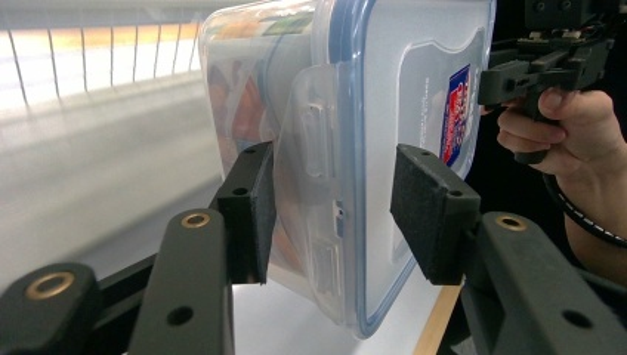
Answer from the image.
The depth of the surface at [201, 154] is 13.4 inches.
Between the surface at [329, 67] and the surface at [113, 105], the object deeper in the scene is the surface at [113, 105].
The vector from the end latch located at [317, 148] to the surface at [201, 154] has a length of 10.1 inches.
From where the picture was taken, the surface at [315, 213] is about 5.1 inches away.
Of the end latch located at [317, 148] and the surface at [428, 333], the camera is farther from the surface at [428, 333].
Given the surface at [113, 228] and the surface at [225, 120], the farther one from the lens is the surface at [113, 228].
The surface at [329, 67] lies at a distance from the surface at [315, 213] of about 2.3 inches.
